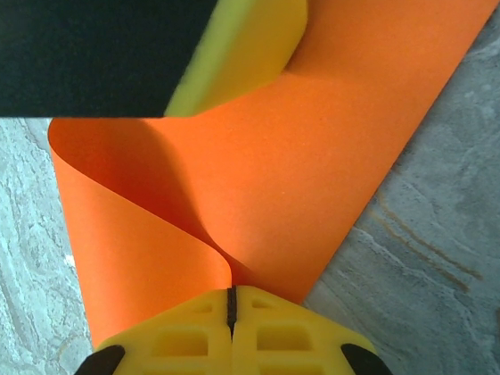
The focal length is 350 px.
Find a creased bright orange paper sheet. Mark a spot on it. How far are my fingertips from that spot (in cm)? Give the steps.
Where the fingertips would meet: at (232, 306), depth ~ 9.3 cm
Creased bright orange paper sheet: at (243, 192), depth ~ 9.3 cm
Ahead = object depth - fingertip depth = 9.3 - 9.3 = 0.0 cm
Right of the fingertips ~ 0.3 cm
Down from the fingertips ~ -3.1 cm
Straight-line distance = sqrt(ahead**2 + right**2 + down**2) = sqrt(0.0**2 + 0.3**2 + (-3.1)**2) = 3.1 cm
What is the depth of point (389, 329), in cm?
7.9
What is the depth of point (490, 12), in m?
0.068
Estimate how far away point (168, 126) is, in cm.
10.3
